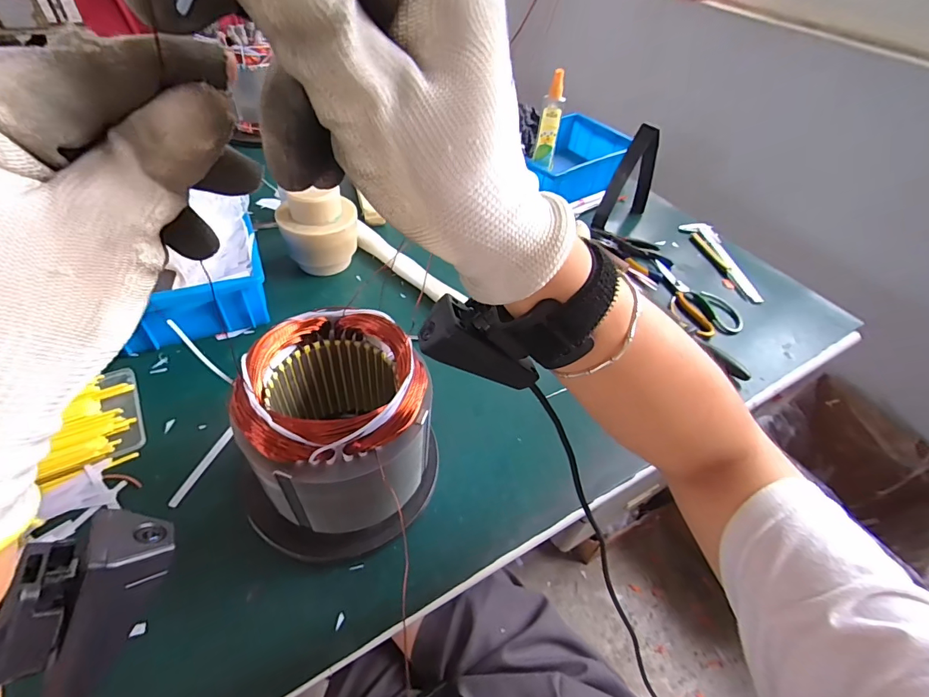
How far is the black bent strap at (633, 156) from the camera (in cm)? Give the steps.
Edge pixels: (655, 126), (603, 230)
Physical size ≈ 21.8 cm
Apparent size = √((655 − 603)² + (230 − 126)²) = 116 px
Focal length ≈ 430 px
Distance = focal length × physical size / apparent size = 430 × 21.8 / 116 = 80.8 cm
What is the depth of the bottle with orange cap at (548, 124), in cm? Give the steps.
Edge pixels: (560, 68), (541, 165)
Physical size ≈ 18.8 cm
Apparent size = √((560 − 541)² + (165 − 68)²) = 99 px
Distance = focal length × physical size / apparent size = 430 × 18.8 / 99 = 81.7 cm
